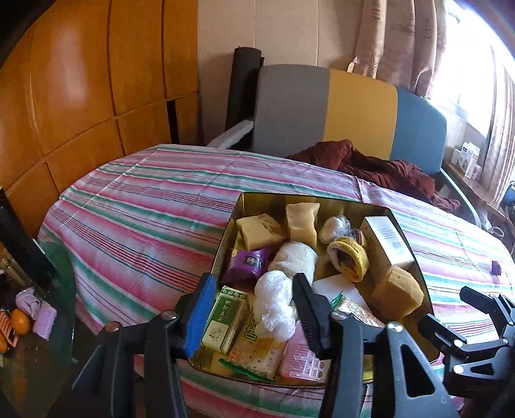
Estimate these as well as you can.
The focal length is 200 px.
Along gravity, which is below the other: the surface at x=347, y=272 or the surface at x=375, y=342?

surface at x=347, y=272

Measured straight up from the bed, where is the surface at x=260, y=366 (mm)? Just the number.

26

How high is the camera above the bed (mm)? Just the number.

235

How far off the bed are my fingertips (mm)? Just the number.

121

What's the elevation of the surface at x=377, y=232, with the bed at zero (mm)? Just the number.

56

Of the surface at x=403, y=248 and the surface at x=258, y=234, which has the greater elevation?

surface at x=403, y=248

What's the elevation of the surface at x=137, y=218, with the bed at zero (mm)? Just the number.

0

